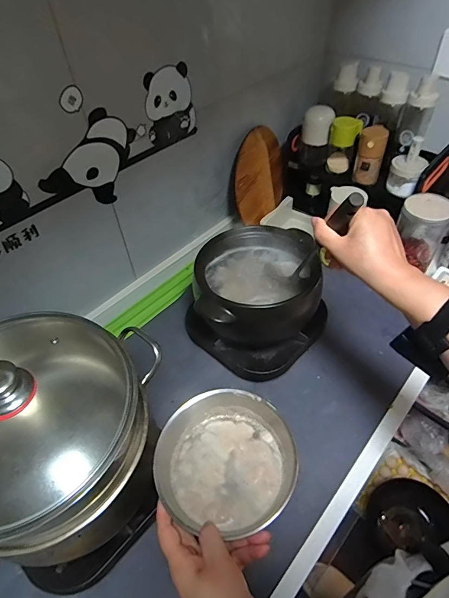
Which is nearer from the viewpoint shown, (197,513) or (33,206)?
(197,513)

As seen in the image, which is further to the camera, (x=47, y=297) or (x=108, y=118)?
(x=47, y=297)

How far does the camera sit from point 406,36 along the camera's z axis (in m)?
0.84

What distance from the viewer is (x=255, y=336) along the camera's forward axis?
26.25 inches

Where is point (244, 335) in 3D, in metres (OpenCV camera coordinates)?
(0.036, 0.064, 0.659)

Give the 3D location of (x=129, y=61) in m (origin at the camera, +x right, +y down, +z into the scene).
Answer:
(-0.153, -0.385, 0.607)

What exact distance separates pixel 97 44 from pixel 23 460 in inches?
23.48

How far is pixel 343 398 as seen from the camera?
68.5 cm

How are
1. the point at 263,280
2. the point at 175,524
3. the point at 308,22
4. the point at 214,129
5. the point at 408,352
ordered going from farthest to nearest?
the point at 308,22 > the point at 214,129 > the point at 263,280 > the point at 408,352 > the point at 175,524

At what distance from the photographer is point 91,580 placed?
0.49m

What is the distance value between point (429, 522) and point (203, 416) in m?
1.14

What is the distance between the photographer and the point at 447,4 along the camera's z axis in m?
0.75

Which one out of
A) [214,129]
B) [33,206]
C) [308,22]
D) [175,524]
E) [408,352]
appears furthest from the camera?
[308,22]

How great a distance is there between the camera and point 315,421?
65.6 cm

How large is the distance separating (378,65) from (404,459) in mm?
1287

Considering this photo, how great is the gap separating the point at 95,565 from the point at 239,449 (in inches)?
9.69

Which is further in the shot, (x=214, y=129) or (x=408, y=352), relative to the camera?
(x=214, y=129)

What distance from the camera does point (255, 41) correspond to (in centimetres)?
100.5

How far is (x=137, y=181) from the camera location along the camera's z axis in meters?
0.79

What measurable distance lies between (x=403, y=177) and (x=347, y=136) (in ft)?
0.55

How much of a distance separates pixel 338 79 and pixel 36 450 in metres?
1.00

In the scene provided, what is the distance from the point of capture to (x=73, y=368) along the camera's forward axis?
20.25 inches

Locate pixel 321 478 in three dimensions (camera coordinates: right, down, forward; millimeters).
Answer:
(155, 288, 599)
